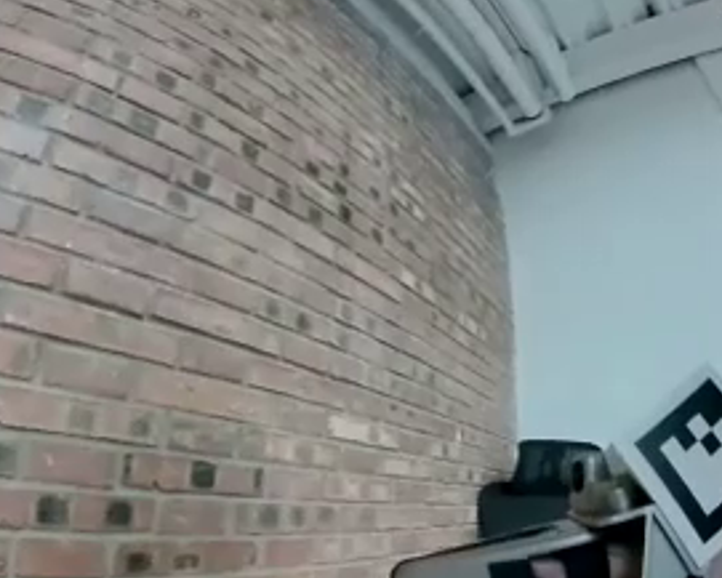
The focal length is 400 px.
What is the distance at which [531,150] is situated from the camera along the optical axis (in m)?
2.04

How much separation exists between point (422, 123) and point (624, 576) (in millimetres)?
1540

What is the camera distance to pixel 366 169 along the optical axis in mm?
1087

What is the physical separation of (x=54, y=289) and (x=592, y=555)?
56.6cm

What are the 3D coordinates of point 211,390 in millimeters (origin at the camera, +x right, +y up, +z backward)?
(-216, -140, -546)

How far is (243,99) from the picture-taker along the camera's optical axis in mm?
810

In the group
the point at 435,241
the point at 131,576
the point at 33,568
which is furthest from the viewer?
the point at 435,241

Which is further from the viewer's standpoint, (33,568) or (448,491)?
(448,491)

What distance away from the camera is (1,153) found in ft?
1.36

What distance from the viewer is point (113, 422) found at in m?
0.42

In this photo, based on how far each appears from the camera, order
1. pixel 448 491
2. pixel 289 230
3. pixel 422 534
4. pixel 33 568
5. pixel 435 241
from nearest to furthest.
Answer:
pixel 33 568 < pixel 289 230 < pixel 422 534 < pixel 448 491 < pixel 435 241

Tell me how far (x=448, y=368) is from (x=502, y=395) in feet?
1.40

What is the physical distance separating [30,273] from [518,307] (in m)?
1.74

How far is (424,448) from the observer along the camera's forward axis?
95.6 cm

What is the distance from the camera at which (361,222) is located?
99.1cm

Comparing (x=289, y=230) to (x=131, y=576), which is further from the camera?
(x=289, y=230)

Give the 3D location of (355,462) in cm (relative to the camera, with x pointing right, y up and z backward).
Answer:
(-0.1, -33.5, -74.6)

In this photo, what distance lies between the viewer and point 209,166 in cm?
68.2

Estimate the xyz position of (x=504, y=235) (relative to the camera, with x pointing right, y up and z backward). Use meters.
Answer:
(0.646, 0.256, -1.913)

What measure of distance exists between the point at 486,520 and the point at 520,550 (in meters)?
1.15

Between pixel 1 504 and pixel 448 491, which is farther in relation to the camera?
pixel 448 491

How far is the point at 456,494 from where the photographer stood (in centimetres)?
104.0

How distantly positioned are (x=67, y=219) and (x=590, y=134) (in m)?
2.11
